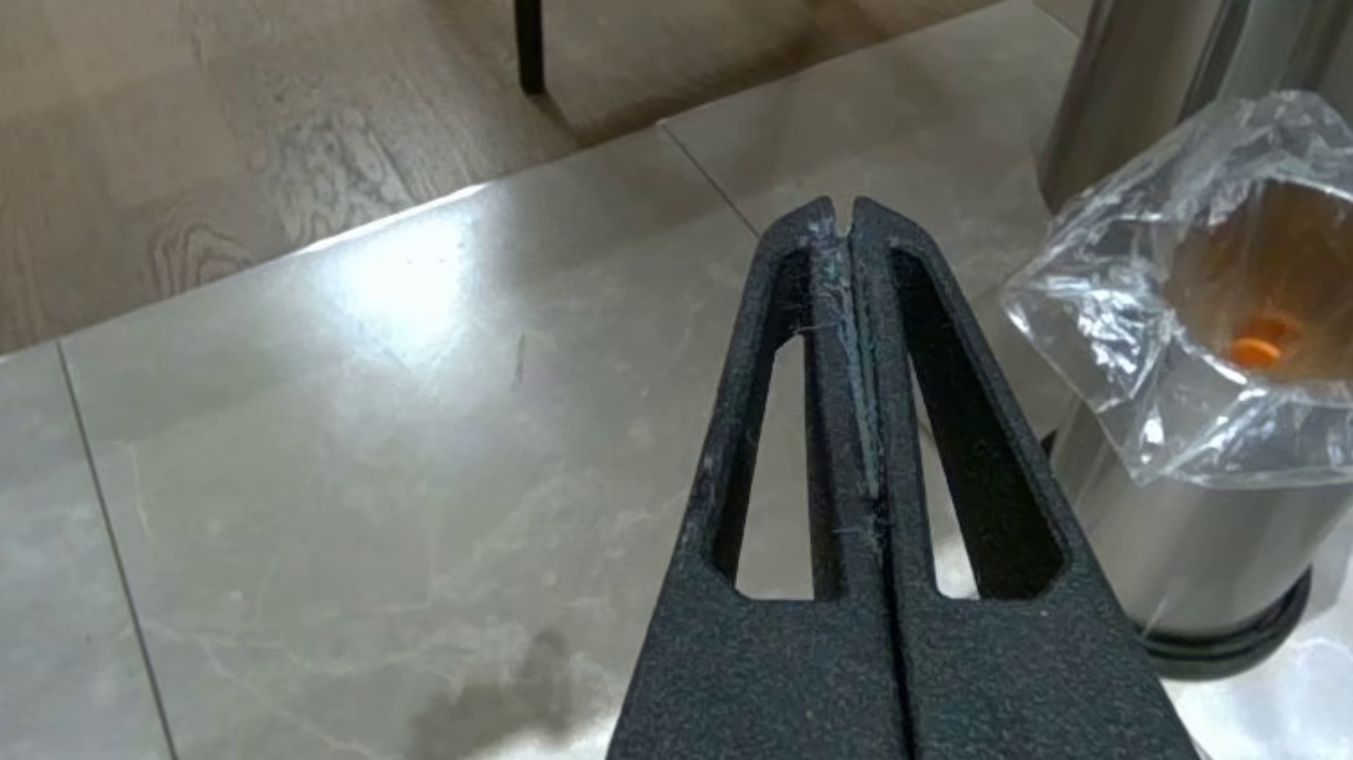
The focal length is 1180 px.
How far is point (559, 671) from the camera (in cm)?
83.8
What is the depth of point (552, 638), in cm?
85.6
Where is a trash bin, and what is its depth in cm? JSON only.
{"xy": [1249, 315], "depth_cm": 83.3}
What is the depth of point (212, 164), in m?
1.208
